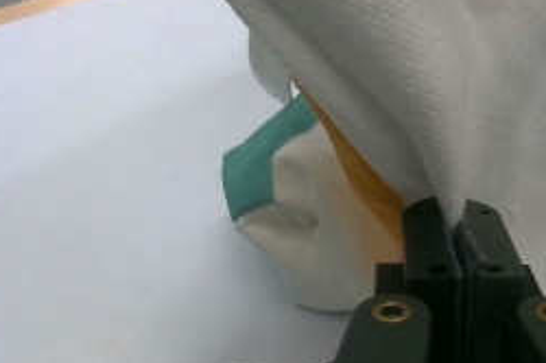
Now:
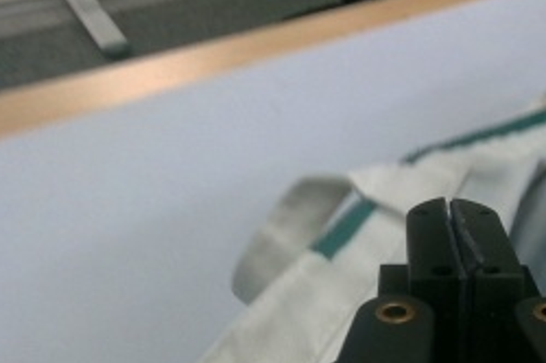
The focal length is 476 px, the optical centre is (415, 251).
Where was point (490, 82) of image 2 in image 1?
out of view
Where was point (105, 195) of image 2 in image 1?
[136, 47]
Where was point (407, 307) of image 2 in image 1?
on the gripper
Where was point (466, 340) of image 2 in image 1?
on the gripper
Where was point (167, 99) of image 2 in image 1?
out of view
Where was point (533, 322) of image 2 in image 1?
on the gripper
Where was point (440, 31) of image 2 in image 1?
out of view
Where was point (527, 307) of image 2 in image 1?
on the gripper
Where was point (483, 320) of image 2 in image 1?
on the gripper
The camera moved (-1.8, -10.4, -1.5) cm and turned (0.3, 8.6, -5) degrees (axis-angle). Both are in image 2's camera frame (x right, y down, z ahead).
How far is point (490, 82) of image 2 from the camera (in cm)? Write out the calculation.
Match in image 1: out of view, so can't triangulate
Depth: about 40.8 cm
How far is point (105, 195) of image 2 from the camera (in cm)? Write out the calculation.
Match in image 1: (136, 47)
Lens distortion: small
Without the rotation = (136, 47) rotated by (-0.3, -8.6, 5) degrees = (53, -1)
Shift in y = -1 - 195 = -196 px
Pixels from centre = -1 - 251 = -252 px
Depth = (focal length * move down - pixels from centre * move ahead) / shift = (476 * (-10.4) - (-252) * (-1.5)) / (-196) = (-4950.4 - 378) / (-196) = -5328.4 / (-196) = 27.2 cm
